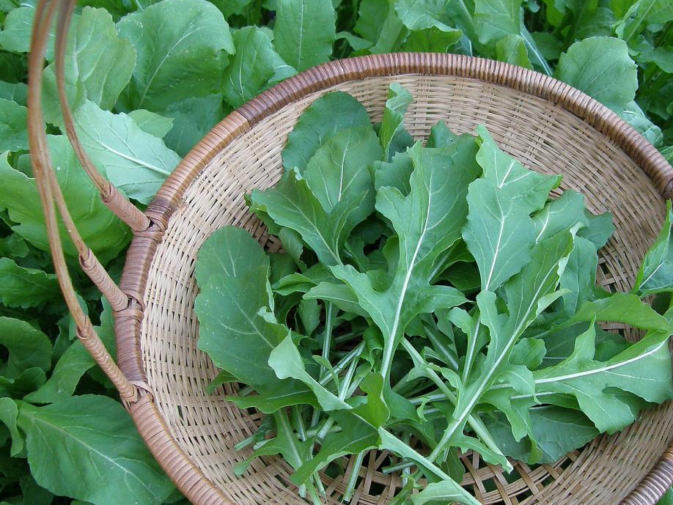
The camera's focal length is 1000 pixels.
**Edge to edge, how wide is the arugula leaf at (99, 453) in inches? Number only.**
2.1

**camera to the arugula leaf at (99, 453) distance pls
Give it in inches. Number only.**
20.7

